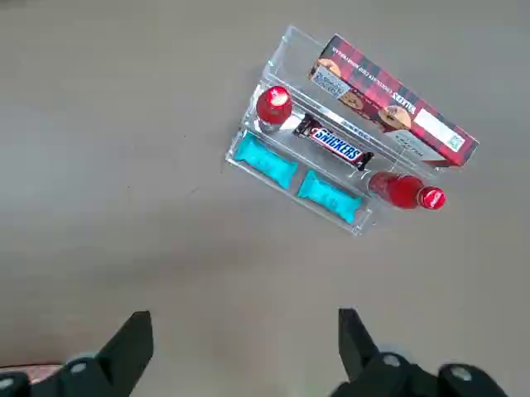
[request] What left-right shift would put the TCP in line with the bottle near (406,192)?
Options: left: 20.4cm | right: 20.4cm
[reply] right: 20.4cm
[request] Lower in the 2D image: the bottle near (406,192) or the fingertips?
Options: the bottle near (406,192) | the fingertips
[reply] the fingertips
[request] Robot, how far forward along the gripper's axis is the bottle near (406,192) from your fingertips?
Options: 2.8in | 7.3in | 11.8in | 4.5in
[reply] 11.8in
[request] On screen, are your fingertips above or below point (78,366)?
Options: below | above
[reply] above
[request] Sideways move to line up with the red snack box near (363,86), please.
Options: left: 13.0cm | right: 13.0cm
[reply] right: 13.0cm
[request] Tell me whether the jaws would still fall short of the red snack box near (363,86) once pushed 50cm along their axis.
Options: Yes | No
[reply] No
